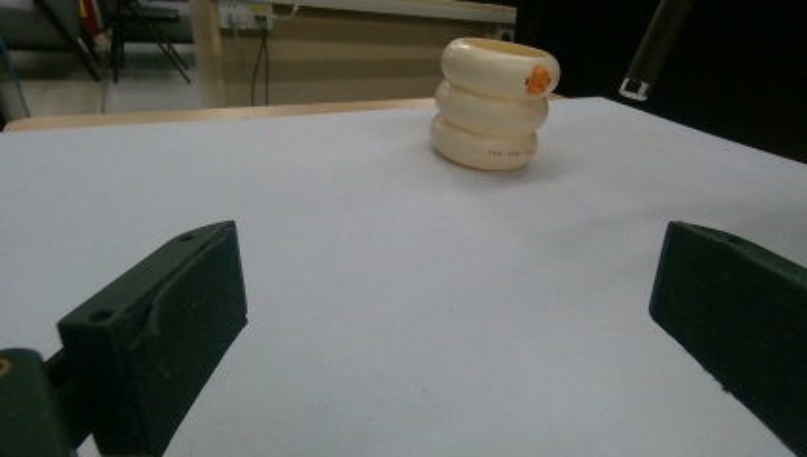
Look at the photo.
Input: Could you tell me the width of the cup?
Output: Approximately 4 inches.
